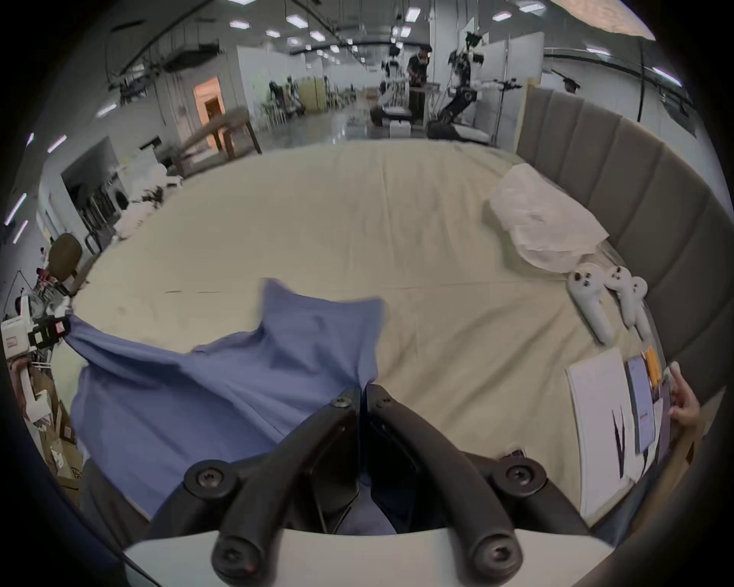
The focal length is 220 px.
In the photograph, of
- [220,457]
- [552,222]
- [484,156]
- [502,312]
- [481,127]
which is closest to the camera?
[220,457]

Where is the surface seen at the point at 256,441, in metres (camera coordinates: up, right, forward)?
(-0.132, -0.099, 0.148)

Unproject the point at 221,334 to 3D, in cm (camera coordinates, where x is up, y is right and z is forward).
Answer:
(-5.1, -18.5, 23.4)

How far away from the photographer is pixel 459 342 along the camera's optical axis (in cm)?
21.8

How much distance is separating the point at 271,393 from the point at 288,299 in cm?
11.6

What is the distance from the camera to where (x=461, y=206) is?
37.9cm

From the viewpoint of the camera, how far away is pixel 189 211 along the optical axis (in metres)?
0.477

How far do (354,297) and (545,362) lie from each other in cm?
24.8

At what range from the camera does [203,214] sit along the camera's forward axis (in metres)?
0.443

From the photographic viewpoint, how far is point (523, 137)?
58.5 centimetres

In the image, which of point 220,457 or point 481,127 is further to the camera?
point 481,127

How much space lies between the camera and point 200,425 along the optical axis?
0.500 feet

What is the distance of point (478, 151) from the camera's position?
25.21 inches

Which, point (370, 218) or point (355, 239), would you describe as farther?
point (370, 218)

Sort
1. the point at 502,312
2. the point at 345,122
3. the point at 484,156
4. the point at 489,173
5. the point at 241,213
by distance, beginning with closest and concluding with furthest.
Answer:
the point at 502,312 < the point at 241,213 < the point at 489,173 < the point at 484,156 < the point at 345,122

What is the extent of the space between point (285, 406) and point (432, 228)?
323mm

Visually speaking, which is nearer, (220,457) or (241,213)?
(220,457)

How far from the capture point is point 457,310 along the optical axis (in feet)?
0.797

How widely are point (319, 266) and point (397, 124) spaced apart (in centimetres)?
332.6

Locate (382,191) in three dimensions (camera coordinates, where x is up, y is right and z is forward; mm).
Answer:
(214, 32, 421)

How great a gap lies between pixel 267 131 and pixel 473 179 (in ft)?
19.919

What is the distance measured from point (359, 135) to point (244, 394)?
144.25 inches

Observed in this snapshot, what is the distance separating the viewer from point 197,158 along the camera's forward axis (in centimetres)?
130.2
